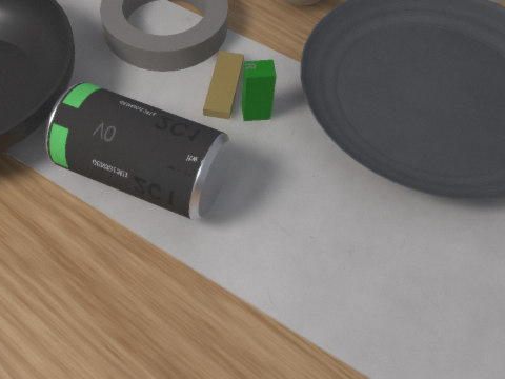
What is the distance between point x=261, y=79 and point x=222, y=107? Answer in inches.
2.0

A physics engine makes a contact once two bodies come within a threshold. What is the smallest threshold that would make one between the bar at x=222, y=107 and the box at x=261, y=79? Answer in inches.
0.3

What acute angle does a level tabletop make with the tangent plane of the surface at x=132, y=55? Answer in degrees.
90

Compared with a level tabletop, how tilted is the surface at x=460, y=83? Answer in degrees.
0

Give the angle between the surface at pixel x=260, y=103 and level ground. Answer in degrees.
90

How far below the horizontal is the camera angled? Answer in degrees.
57

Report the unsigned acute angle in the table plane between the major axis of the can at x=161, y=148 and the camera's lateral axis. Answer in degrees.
23

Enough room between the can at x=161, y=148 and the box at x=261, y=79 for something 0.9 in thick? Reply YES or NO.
YES

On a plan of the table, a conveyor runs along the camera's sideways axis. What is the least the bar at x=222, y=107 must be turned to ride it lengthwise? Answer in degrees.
81

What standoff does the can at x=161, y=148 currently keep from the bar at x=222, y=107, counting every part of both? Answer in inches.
1.8

